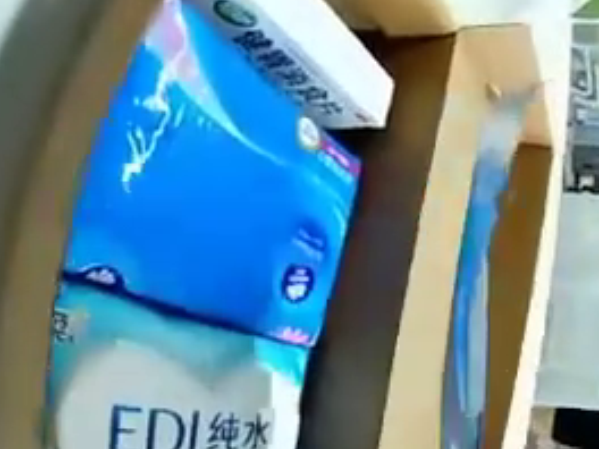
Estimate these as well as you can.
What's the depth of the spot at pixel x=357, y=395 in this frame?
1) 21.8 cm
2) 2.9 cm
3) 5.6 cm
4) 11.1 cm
1
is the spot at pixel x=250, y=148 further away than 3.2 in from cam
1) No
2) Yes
2
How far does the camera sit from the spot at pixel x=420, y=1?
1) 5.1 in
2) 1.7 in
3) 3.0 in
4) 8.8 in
4
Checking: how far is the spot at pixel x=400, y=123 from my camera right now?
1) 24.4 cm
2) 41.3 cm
1
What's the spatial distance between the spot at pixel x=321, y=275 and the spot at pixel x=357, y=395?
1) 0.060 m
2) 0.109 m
1
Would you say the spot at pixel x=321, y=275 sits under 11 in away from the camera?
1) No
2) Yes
2
